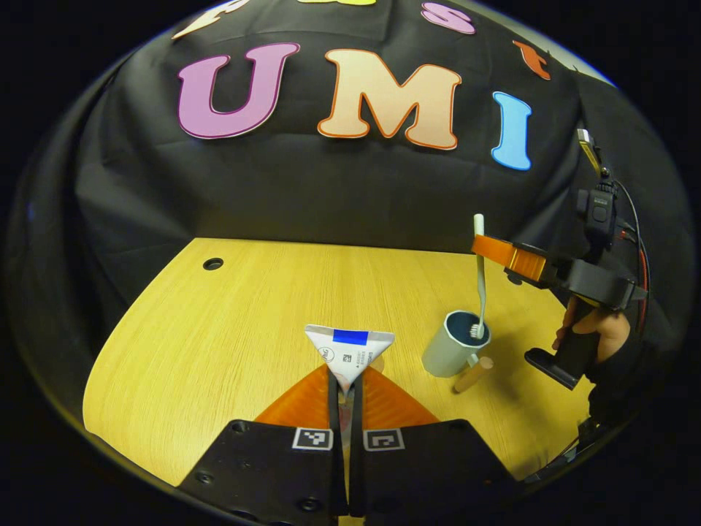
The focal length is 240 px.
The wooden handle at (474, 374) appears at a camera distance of 10.3 inches.
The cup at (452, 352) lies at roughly 11.7 inches from the camera.
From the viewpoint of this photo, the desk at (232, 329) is 15.0 inches away.
